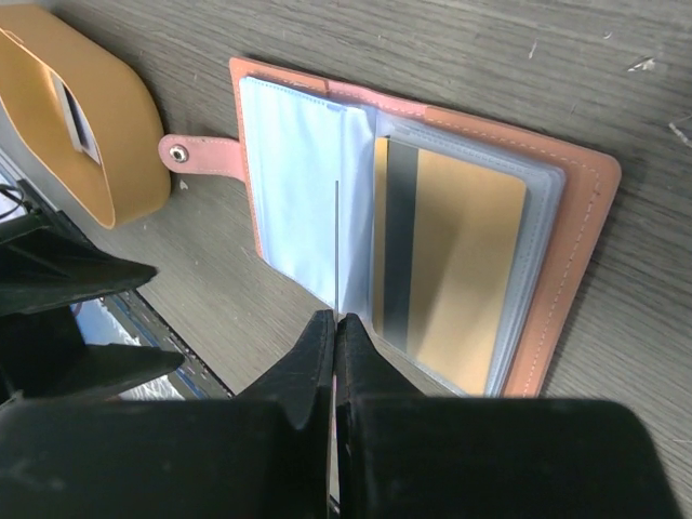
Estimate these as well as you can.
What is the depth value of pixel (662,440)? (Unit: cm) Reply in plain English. From where the picture was taken, pixel (662,440) is about 13.8 cm away.
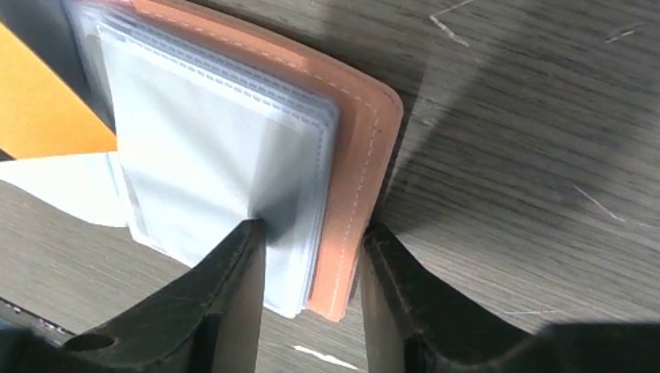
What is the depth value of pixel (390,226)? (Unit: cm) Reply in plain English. From where the picture was taken, pixel (390,226) is about 14.7 cm away.
